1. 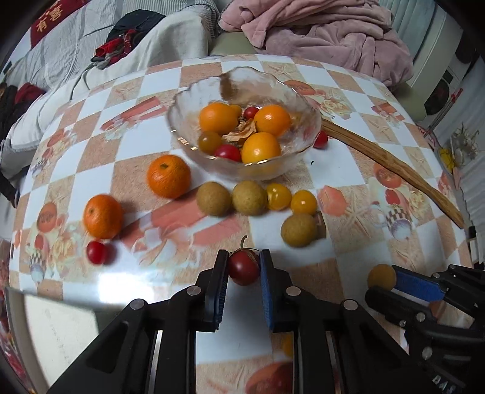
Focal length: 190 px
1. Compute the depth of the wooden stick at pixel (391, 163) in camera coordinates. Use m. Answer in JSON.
{"result_m": 0.176}
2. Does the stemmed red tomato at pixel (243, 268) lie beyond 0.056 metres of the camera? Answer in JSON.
{"result": true}
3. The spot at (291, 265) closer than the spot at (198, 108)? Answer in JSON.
{"result": true}
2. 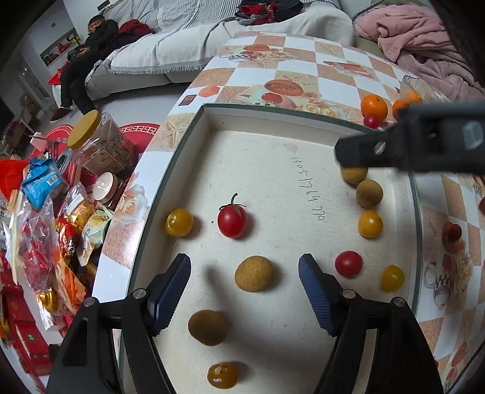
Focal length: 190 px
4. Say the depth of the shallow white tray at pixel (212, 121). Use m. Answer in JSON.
{"result_m": 0.180}
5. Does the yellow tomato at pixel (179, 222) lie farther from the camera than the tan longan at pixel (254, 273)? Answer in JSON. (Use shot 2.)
{"result": true}
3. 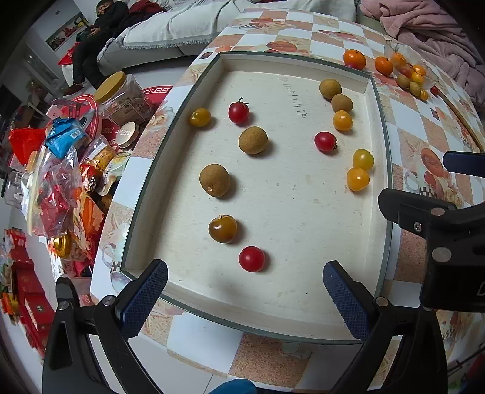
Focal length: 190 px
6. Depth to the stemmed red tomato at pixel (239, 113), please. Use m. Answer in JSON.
{"result_m": 0.172}
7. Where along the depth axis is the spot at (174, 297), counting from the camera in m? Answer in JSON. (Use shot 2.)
{"result_m": 0.085}
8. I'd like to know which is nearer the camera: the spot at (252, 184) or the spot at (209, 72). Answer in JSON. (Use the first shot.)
{"result": "spot at (252, 184)"}
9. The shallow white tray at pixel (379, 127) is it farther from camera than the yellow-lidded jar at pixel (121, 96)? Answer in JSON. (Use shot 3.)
{"result": false}
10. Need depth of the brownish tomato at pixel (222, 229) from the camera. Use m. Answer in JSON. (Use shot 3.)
{"result_m": 0.141}
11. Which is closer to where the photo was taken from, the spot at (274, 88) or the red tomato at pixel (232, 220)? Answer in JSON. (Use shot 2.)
{"result": "red tomato at pixel (232, 220)"}
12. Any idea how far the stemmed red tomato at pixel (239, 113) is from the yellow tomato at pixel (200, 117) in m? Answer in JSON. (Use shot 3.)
{"result_m": 0.041}
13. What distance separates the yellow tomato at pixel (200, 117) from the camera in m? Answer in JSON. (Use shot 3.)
{"result_m": 0.178}
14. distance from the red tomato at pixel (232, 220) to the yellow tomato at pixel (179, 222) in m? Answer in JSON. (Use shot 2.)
{"result_m": 0.040}
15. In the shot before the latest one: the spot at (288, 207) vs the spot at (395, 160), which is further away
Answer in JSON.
{"result": "spot at (288, 207)"}
